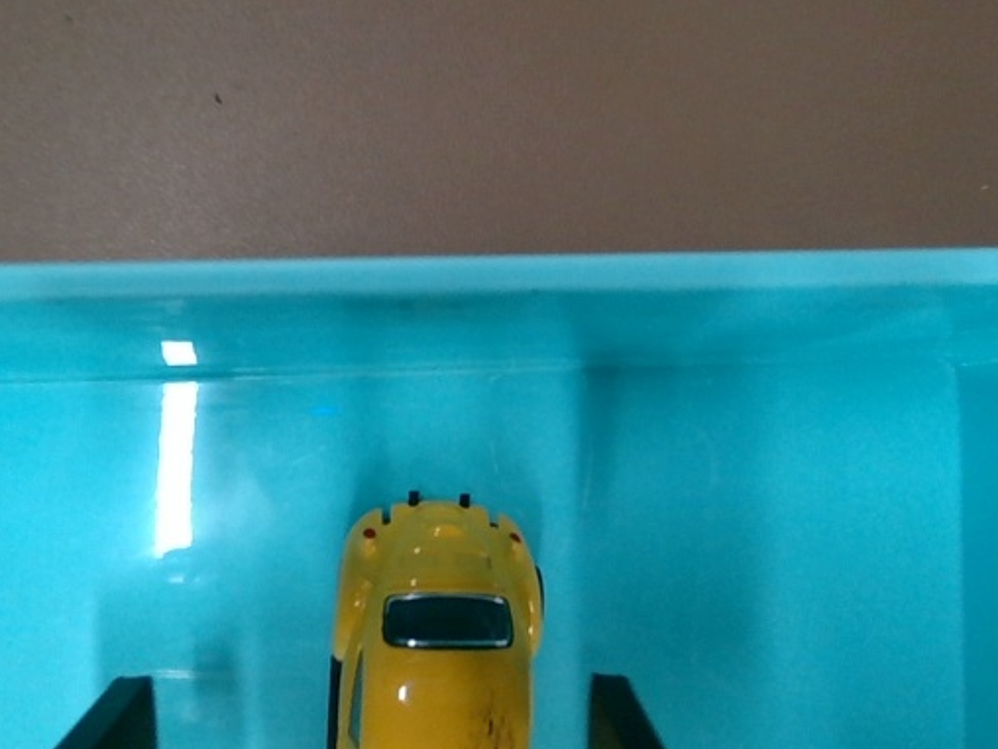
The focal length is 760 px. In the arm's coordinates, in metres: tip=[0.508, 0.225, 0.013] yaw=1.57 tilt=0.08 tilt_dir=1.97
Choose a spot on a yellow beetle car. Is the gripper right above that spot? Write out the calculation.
Yellow beetle car: at (433, 702)
Spot straight below the gripper: (372, 693)
Offset right in the image ≈ 0.011 m
Offset up in the image ≈ 0.010 m
Image right, in the arm's axes = (cos(yaw), sin(yaw)) = (cos(1.57), sin(1.57)) = (0.001, 1.000)
Image up, in the arm's axes = (-sin(yaw), cos(yaw)) = (-1.000, 0.001)
Move = offset right × image right + offset up × image up = 0.011 × (0.001, 1.000) + 0.010 × (-1.000, 0.001) = (-0.010, 0.011) m
Target = tip + move = (0.508, 0.225) + (-0.010, 0.011) = (0.498, 0.236) m
Distance to move = √((-0.010)² + 0.011²) = 0.015 m
Lined up (within 0.02 m)? 0.015 < 0.02, so yes
